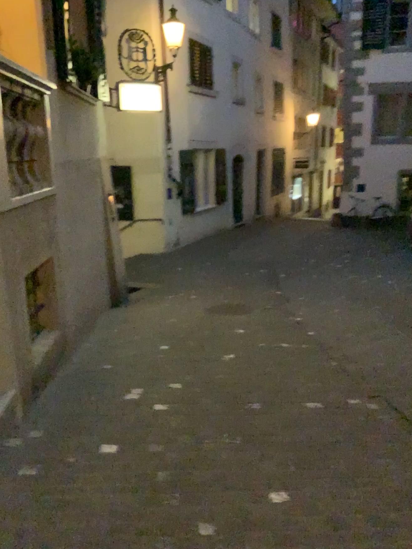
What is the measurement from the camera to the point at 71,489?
2.51m

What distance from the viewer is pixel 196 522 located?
2258 millimetres

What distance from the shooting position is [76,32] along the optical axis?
465 centimetres

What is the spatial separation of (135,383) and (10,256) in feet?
4.88

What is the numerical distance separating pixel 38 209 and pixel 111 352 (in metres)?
1.59

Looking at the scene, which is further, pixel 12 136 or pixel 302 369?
pixel 302 369

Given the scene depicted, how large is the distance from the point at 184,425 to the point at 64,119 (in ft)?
10.3

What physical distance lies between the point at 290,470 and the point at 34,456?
1414 mm

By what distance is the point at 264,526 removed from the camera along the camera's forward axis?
2.23m

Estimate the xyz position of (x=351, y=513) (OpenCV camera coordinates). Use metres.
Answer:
(0.67, 1.10, 2.34)

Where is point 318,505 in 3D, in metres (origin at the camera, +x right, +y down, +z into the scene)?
(0.53, 1.09, 2.38)

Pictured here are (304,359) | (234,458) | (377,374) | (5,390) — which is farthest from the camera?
(304,359)

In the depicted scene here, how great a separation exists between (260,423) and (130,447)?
2.84 feet

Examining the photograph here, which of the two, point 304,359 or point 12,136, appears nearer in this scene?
point 12,136

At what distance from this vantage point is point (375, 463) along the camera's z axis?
9.14 ft

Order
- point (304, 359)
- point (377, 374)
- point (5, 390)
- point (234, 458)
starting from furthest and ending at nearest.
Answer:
point (304, 359), point (377, 374), point (5, 390), point (234, 458)

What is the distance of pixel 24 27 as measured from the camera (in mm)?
4104

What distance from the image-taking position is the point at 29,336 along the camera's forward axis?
4.00 m

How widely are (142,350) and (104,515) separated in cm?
256

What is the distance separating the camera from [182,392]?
3.81 m

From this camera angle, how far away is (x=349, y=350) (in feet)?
16.0

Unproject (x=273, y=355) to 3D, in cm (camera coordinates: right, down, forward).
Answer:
(64, 76, 474)

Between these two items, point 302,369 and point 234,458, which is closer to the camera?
point 234,458
